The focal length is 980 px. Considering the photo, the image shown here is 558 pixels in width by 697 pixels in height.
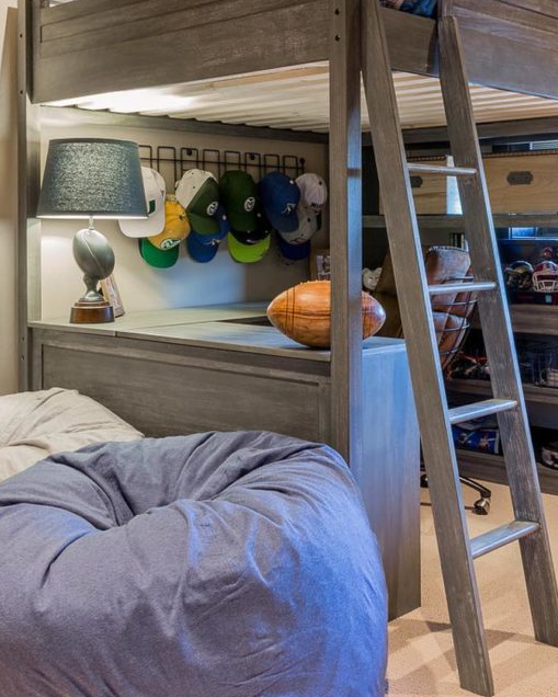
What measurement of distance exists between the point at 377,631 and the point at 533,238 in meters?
2.59

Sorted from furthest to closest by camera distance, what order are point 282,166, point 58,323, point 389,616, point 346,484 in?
point 282,166 → point 58,323 → point 389,616 → point 346,484

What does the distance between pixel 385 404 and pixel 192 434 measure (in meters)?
0.59

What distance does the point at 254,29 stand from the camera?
263 cm

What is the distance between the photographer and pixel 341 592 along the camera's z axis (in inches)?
81.0

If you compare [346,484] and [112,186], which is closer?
[346,484]

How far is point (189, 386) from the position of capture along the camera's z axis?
3025 millimetres

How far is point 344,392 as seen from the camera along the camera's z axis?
256 centimetres

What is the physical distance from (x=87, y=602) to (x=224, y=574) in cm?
26

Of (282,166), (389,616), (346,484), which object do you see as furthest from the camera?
(282,166)

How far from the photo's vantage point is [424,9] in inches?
105

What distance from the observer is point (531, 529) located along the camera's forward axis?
2.61m

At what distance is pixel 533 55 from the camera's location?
3.11m

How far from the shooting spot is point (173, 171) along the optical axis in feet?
13.1

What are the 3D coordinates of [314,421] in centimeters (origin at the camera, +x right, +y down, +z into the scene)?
(9, 19, 266)

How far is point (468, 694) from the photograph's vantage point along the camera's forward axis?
2.37 m

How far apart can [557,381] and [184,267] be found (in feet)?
5.28

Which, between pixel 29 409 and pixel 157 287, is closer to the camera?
pixel 29 409

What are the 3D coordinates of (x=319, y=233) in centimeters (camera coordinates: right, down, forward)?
(20, -56, 474)

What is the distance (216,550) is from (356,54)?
129 centimetres

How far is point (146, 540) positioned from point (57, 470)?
0.56m

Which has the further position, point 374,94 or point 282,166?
point 282,166

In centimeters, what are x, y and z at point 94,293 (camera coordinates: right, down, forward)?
(-66, -20, 349)
